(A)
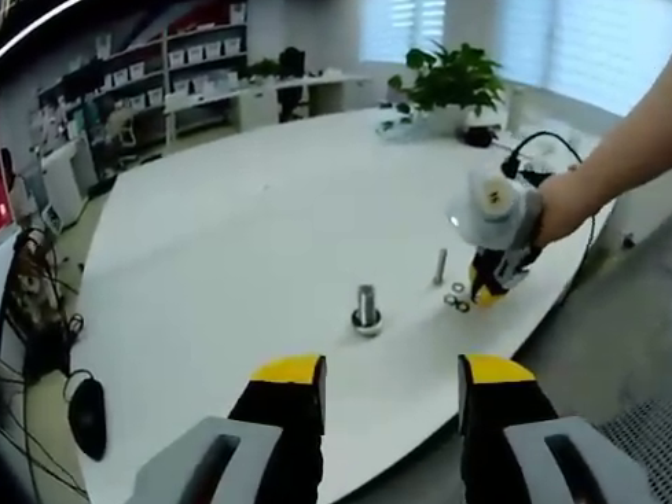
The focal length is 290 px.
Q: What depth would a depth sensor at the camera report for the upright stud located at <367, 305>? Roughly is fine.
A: 0.3 meters
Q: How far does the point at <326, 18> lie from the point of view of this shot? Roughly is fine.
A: 3.9 meters
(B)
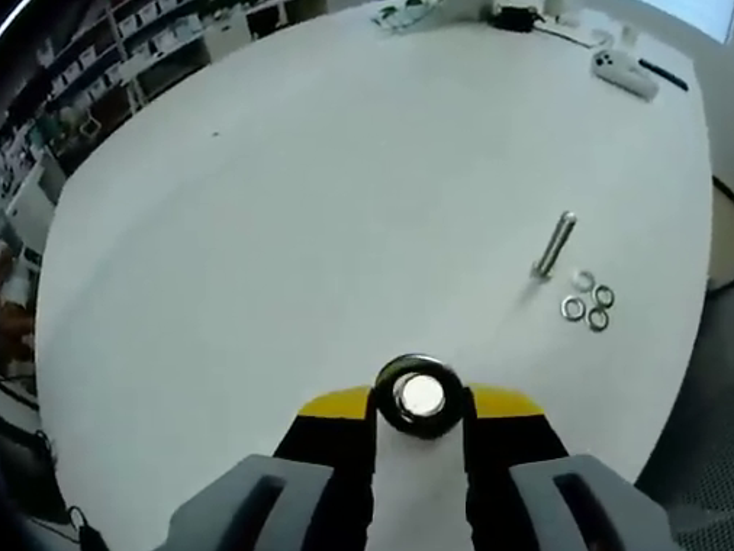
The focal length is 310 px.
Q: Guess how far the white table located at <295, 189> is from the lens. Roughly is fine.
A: 0.3 meters
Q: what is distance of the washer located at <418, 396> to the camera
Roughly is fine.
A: 0.1 meters
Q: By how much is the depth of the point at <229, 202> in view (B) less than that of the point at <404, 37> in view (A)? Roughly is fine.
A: 2.5 meters
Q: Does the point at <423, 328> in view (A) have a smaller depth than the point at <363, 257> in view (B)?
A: no
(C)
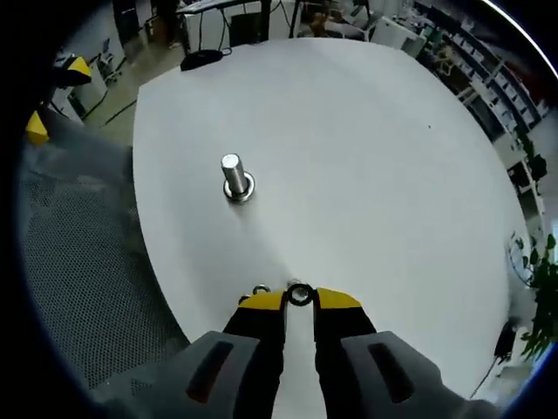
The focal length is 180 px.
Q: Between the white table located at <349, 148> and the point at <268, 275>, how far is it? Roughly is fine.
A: 0.2 meters
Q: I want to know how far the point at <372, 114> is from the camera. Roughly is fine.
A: 0.3 meters
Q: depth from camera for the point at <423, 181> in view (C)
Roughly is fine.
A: 0.3 meters
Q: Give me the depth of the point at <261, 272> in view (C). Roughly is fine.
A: 0.2 meters
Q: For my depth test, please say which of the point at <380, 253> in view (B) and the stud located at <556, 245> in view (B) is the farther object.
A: the point at <380, 253> in view (B)
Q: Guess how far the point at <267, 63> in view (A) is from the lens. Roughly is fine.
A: 2.8 meters
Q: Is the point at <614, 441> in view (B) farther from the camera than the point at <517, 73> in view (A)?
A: no
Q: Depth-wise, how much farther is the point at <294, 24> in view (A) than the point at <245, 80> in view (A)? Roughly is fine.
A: 1.2 meters
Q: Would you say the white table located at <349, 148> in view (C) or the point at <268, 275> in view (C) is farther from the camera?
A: the white table located at <349, 148> in view (C)
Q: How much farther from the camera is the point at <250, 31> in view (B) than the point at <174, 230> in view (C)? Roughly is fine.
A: 2.1 meters
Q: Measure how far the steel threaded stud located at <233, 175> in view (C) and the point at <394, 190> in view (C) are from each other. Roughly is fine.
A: 0.2 meters
